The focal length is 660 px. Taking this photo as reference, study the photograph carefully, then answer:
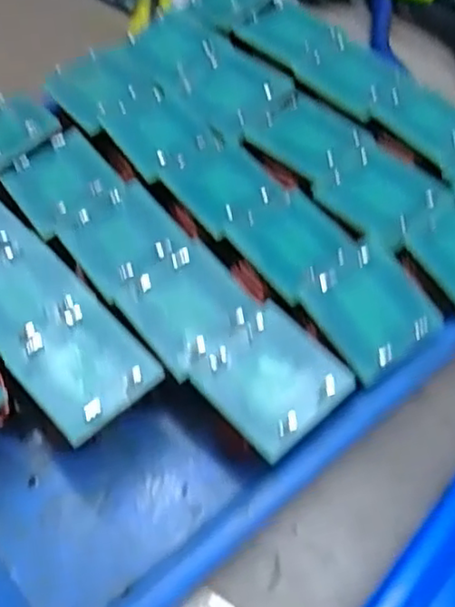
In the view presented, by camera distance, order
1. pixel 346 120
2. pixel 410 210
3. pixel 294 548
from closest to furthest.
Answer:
pixel 294 548 < pixel 410 210 < pixel 346 120

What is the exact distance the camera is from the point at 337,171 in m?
0.314

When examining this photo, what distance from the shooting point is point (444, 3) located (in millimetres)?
455

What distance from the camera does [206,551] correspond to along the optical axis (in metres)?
0.237

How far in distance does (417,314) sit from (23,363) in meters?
0.160

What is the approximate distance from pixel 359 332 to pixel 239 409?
0.059 m

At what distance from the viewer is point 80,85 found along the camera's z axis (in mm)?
346

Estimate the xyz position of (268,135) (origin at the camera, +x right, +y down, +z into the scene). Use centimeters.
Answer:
(1.9, -8.0, 32.8)

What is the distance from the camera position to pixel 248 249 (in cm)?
29.1

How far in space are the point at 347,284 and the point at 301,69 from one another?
0.137 m

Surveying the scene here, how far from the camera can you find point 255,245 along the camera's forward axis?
29.2cm

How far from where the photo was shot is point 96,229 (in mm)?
295

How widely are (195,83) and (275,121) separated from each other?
0.048 m

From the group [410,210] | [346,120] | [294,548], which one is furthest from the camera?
[346,120]

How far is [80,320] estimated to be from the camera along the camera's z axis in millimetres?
264

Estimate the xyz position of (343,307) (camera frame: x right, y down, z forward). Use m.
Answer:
(0.047, 0.002, 0.270)

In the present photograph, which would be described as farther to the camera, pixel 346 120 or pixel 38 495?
pixel 346 120

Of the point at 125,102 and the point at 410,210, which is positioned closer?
the point at 410,210

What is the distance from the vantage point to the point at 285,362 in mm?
254

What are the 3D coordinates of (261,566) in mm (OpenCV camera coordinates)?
(14, 107, 260)

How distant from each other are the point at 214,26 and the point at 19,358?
22.0cm

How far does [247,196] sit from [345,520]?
149 millimetres
